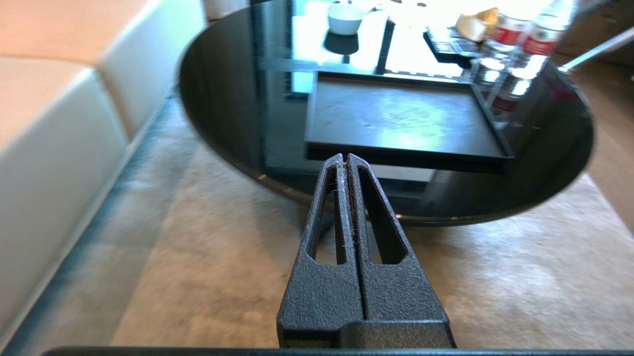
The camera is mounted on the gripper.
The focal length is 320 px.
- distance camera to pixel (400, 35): 90.7 centimeters
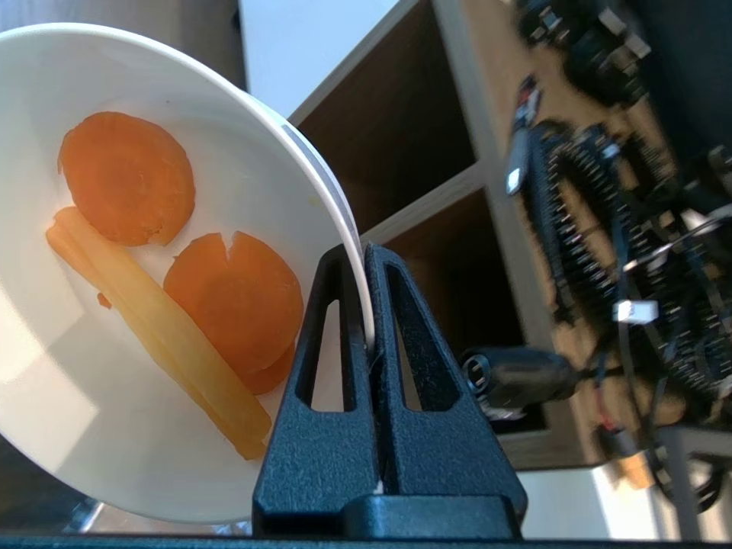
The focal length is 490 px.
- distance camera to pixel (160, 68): 9.9 centimeters
